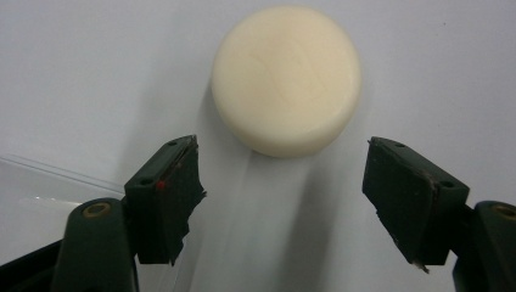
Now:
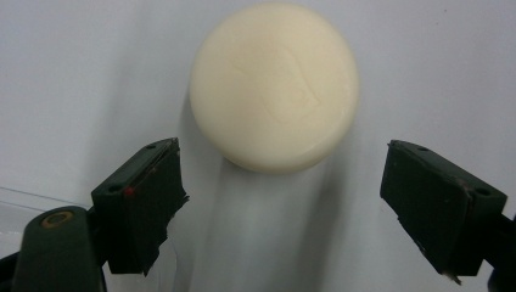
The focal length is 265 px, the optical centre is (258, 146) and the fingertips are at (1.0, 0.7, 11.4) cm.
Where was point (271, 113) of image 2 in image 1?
[282, 95]
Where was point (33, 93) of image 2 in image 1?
[74, 81]
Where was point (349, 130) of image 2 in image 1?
[350, 117]
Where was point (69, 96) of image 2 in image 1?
[106, 86]
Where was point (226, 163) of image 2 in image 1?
[240, 151]
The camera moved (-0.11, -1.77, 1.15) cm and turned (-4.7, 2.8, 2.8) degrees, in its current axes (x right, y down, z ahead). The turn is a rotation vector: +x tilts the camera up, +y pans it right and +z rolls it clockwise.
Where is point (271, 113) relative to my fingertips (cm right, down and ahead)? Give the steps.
Same point in image 1: (282, 95)
Lens distortion: small
Without the rotation = (282, 95) rotated by (4.7, -2.8, -2.8) degrees = (266, 71)
Disparity in y = 71 - 113 = -42 px
Pixels from centre = 71 - 146 = -75 px
Depth = (focal length * move down - pixels from centre * move ahead) / disparity = (265 * (-1.77) - (-75) * 1.15) / (-42) = (-469.05 - (-86.25)) / (-42) = -382.8 / (-42) = 9.1 cm
Right of the camera = (x - centre x) * depth / focal length = (271 - 258) * 9.1 / 265 = 0.4 cm
Down from the camera = (y - centre y) * depth / focal length = (113 - 146) * 9.1 / 265 = -1.1 cm
Offset = (right, down, depth) - fingertips = (0.4, -1.1, 9.1) - (1.0, 0.7, 11.4) = (-0.6, -1.8, -2.3) cm
Is that point where the fingertips would close? no
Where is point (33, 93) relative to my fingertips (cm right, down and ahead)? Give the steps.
Same point in image 1: (74, 81)
Lens distortion: small
Without the rotation = (74, 81) rotated by (4.7, -2.8, -2.8) degrees = (46, 65)
Disparity in y = 65 - 93 = -28 px
Pixels from centre = 65 - 146 = -81 px
Depth = (focal length * move down - pixels from centre * move ahead) / disparity = (265 * (-1.77) - (-81) * 1.15) / (-28) = (-469.05 - (-93.15)) / (-28) = -375.9 / (-28) = 13.4 cm
Right of the camera = (x - centre x) * depth / focal length = (33 - 258) * 13.4 / 265 = -11.4 cm
Down from the camera = (y - centre y) * depth / focal length = (93 - 146) * 13.4 / 265 = -2.7 cm
Offset = (right, down, depth) - fingertips = (-11.4, -2.7, 13.4) - (1.0, 0.7, 11.4) = (-12.4, -3.4, 2.0) cm
Is that point where the fingertips would close? no
